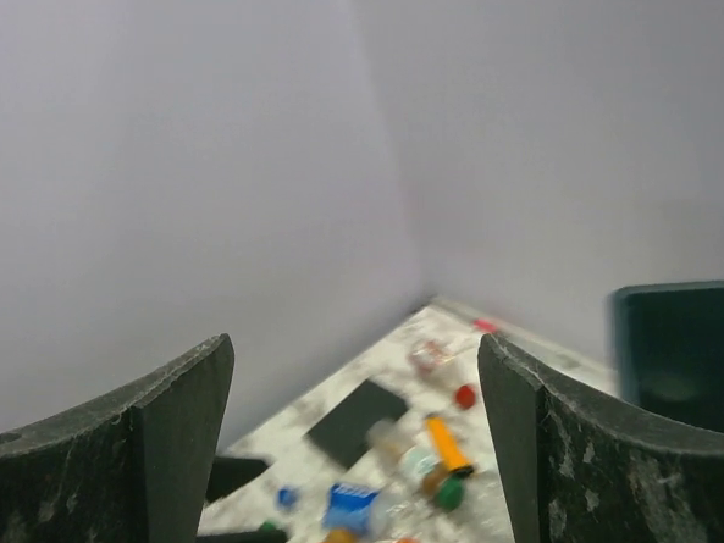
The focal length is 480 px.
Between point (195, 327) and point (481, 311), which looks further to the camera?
point (481, 311)

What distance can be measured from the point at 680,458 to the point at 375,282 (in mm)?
969

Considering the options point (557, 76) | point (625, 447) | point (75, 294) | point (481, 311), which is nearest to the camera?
point (625, 447)

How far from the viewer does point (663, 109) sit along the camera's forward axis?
52.2 centimetres

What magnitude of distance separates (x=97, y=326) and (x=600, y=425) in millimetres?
773

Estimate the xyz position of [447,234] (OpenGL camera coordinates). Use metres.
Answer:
(0.172, 0.073, -0.959)

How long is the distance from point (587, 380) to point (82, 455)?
2.735 feet

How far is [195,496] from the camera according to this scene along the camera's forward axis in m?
0.117

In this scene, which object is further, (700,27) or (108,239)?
(108,239)

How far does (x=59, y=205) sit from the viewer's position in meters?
0.644

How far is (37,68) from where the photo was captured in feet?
1.951

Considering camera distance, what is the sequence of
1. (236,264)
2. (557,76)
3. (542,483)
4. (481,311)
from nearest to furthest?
(542,483)
(557,76)
(236,264)
(481,311)

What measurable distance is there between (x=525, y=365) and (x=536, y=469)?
2.4 centimetres

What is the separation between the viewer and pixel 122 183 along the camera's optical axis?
68.3 centimetres

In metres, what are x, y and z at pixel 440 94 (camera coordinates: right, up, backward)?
(0.128, 0.288, -0.781)

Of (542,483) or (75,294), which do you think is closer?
(542,483)

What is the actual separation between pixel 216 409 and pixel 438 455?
2.165ft

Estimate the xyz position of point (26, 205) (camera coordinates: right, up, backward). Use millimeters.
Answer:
(-434, 85, -623)

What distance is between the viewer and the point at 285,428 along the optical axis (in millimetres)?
862

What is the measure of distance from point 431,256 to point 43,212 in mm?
703

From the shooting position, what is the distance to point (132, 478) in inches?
3.43

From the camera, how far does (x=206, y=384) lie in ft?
0.412

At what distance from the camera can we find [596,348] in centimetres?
78.9
